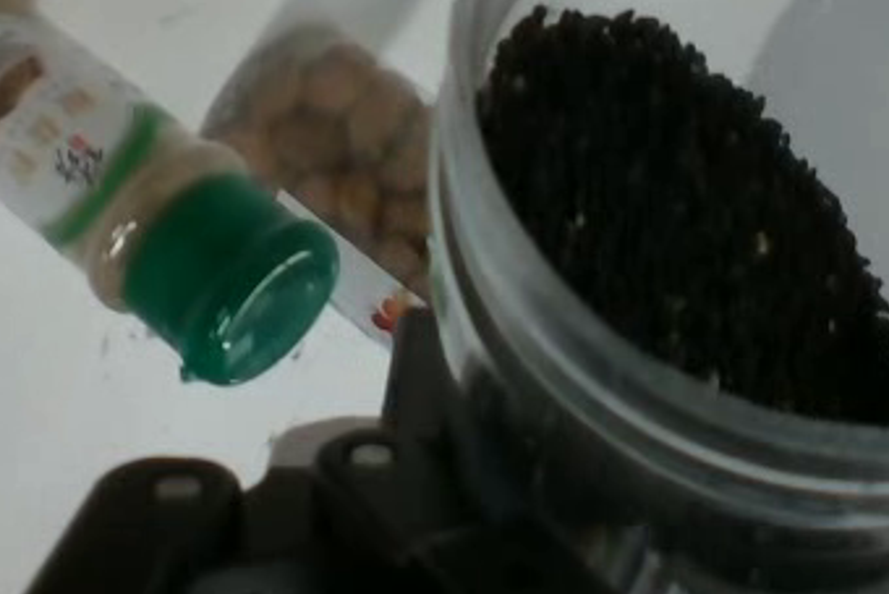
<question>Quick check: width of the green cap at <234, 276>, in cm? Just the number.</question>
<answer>3.6</answer>
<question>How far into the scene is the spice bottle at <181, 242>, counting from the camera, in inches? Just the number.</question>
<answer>11.3</answer>
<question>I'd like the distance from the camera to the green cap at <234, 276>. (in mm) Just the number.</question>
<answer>284</answer>
